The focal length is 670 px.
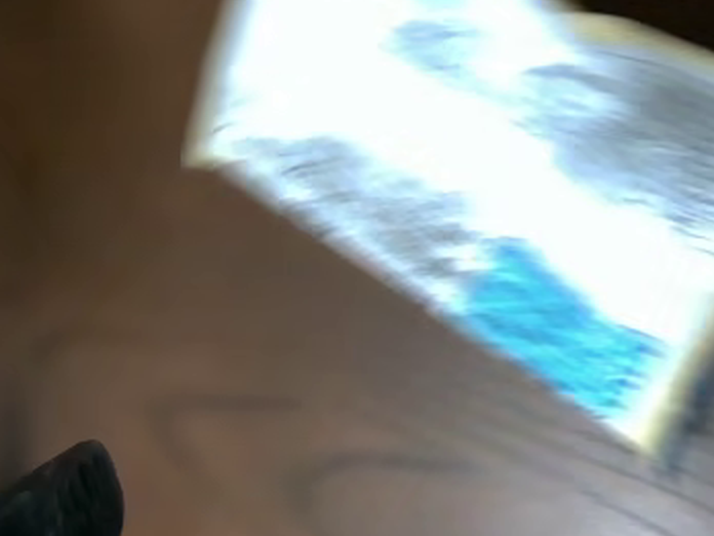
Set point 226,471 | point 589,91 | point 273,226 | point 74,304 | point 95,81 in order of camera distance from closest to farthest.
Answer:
point 589,91 → point 273,226 → point 226,471 → point 95,81 → point 74,304

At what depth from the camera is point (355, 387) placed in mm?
290

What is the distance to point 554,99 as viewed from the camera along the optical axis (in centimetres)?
18.3

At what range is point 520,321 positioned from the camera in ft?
0.68

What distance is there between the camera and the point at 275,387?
318mm

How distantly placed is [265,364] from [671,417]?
7.19 inches

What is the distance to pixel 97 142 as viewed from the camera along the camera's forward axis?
14.93 inches

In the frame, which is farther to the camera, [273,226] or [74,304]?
[74,304]

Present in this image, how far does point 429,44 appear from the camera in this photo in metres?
0.20

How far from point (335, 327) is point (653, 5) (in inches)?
6.98

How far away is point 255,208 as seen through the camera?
314 mm

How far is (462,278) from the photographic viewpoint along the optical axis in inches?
8.48

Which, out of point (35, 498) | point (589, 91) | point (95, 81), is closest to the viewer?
point (35, 498)

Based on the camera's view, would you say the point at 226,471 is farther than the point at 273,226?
Yes

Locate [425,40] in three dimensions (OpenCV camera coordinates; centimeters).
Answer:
(2.1, -7.0, 20.1)

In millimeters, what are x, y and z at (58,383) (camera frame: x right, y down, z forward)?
(-178, 69, 428)

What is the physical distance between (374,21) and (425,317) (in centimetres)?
11.4

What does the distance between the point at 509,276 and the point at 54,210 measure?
12.03 inches

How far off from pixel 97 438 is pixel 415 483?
0.715 ft

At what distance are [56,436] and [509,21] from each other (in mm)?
379

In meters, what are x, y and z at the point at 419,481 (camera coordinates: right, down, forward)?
(0.026, 0.087, 0.276)

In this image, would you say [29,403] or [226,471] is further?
[29,403]

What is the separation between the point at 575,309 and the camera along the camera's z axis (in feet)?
0.64
